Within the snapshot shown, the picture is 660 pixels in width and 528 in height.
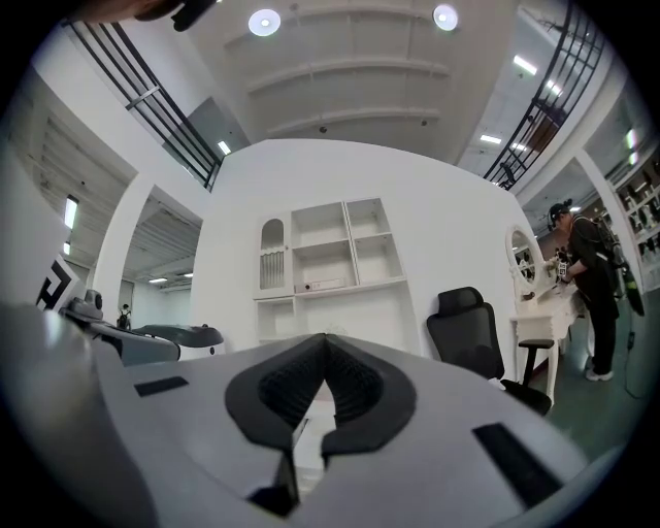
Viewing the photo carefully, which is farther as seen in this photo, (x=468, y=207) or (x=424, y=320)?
(x=468, y=207)

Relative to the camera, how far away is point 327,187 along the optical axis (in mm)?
1505

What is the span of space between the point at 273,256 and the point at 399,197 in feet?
4.090

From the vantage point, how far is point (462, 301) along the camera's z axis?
2.972 ft

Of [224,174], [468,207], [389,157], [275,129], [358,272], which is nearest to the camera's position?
[358,272]

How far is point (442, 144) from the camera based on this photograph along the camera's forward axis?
379.7cm

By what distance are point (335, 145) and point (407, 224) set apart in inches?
55.19

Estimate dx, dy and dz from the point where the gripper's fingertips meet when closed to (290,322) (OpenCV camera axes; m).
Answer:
(-0.297, 0.439, 1.038)

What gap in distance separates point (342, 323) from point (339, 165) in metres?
1.615

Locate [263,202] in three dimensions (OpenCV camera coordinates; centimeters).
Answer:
(-71.4, -61.3, 156.1)

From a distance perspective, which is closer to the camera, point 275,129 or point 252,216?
point 252,216

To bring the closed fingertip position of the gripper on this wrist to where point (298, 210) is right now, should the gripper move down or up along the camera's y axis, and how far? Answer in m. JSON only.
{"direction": "up", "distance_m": 0.431}

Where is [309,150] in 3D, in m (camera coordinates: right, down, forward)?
(-0.254, -1.425, 1.784)

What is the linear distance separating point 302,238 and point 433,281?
1145 mm

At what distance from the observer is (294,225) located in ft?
3.946

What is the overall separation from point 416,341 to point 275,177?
6.771ft

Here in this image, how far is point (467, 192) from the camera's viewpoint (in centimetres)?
131.4

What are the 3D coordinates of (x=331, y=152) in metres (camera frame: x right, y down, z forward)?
(0.027, -1.331, 1.715)

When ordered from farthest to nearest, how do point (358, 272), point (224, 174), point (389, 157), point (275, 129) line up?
point (275, 129) → point (224, 174) → point (389, 157) → point (358, 272)

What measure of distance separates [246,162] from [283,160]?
0.647m

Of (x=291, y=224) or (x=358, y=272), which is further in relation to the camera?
(x=291, y=224)

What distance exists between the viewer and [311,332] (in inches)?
43.45

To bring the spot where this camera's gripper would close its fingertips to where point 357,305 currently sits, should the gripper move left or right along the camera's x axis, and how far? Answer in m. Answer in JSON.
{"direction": "right", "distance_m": 0.215}

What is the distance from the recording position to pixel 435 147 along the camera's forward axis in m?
3.978

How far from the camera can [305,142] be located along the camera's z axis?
6.128 ft

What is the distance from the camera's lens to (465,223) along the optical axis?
3.935ft

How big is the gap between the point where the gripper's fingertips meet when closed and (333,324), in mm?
1088
